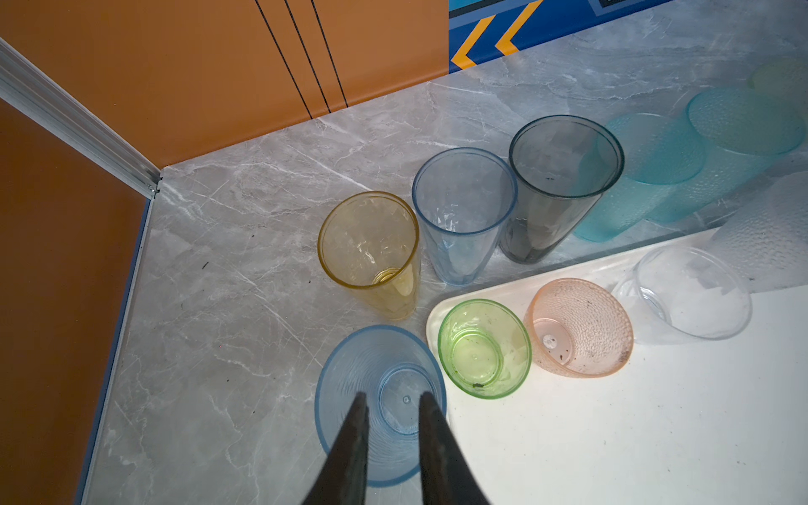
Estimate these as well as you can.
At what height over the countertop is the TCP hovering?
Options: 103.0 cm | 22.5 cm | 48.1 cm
22.5 cm
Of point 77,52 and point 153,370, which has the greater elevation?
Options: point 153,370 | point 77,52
point 77,52
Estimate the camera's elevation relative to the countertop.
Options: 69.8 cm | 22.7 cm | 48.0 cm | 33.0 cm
33.0 cm
